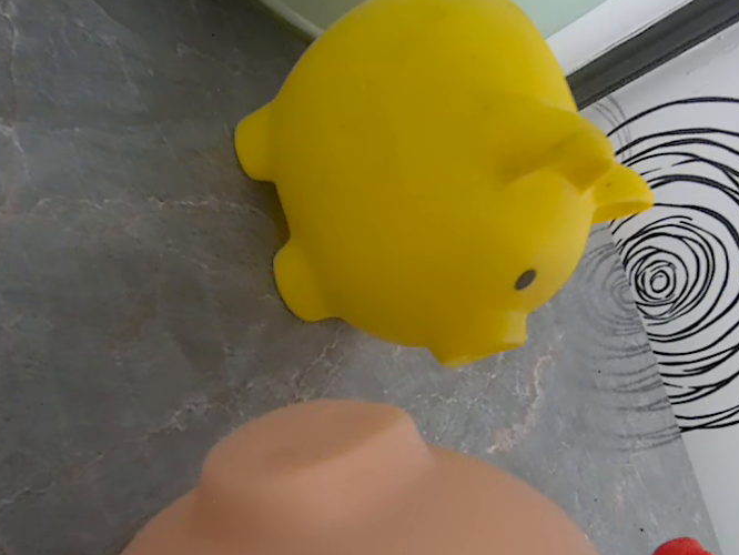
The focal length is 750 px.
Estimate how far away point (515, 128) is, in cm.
21.0
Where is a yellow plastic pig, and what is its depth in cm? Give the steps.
Position in the image: (416, 171)
Endpoints: (300, 60), (553, 297)
Size in the image = sqrt((553 - 300)^2 + (297 - 60)^2) = 347 px
Physical size: about 10.8 cm
Depth = focal length * physical size / size in the image = 750 * 10.8 / 347 = 23.3 cm
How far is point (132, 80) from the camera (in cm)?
23.2
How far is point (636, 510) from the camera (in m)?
0.511
